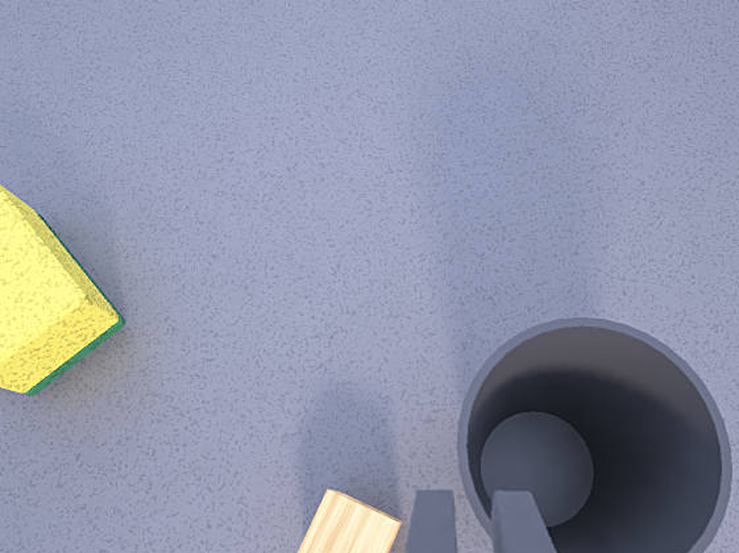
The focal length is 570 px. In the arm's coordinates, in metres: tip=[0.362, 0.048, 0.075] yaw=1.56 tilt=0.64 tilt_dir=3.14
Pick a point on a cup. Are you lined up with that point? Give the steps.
Cup: pixel (600, 450)
Where the gripper would land, going straight down: (449, 510)
Offset right in the picture ≈ 0.066 m
Offset up in the picture ≈ 0.027 m
Picture right, in the arm's axes = (cos(yaw), sin(yaw)) = (cos(1.56), sin(1.56)) = (0.011, 1.000)
Picture up, in the arm's axes = (-sin(yaw), cos(yaw)) = (-1.000, 0.011)
Move = offset right × picture right + offset up × picture up = 0.066 × (0.011, 1.000) + 0.027 × (-1.000, 0.011) = (-0.026, 0.066) m
New position = tip + move = (0.362, 0.048) + (-0.026, 0.066) = (0.336, 0.114) m
Distance to move = √((-0.026)² + 0.066²) = 0.071 m
Lined up (within 0.02 m)? 0.071 ≥ 0.02, so no
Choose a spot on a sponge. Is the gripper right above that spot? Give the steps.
Sponge: pixel (44, 302)
Where the gripper would land, going straight down: (449, 510)
Offset right in the picture ≈ -0.179 m
Offset up in the picture ≈ 0.085 m
Picture right, in the arm's axes = (cos(yaw), sin(yaw)) = (cos(1.56), sin(1.56)) = (0.011, 1.000)
Picture up, in the arm's axes = (-sin(yaw), cos(yaw)) = (-1.000, 0.011)
Move = offset right × picture right + offset up × picture up = -0.179 × (0.011, 1.000) + 0.085 × (-1.000, 0.011) = (-0.087, -0.178) m
New position = tip + move = (0.362, 0.048) + (-0.087, -0.178) = (0.275, -0.130) m
Distance to move = √((-0.087)² + (-0.178)²) = 0.198 m
Lined up (within 0.02 m)? 0.198 ≥ 0.02, so no
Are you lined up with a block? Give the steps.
Block: pixel (347, 544)
Where the gripper would land, going straight down: (449, 510)
Offset right in the picture ≈ -0.041 m
Offset up in the picture ≈ -0.012 m
Picture right, in the arm's axes = (cos(yaw), sin(yaw)) = (cos(1.56), sin(1.56)) = (0.011, 1.000)
Picture up, in the arm's axes = (-sin(yaw), cos(yaw)) = (-1.000, 0.011)
Move = offset right × picture right + offset up × picture up = -0.041 × (0.011, 1.000) + (-0.012) × (-1.000, 0.011) = (0.012, -0.041) m
New position = tip + move = (0.362, 0.048) + (0.012, -0.041) = (0.374, 0.007) m
Distance to move = √(0.012² + (-0.041)²) = 0.043 m
Lined up (within 0.02 m)? 0.043 ≥ 0.02, so no
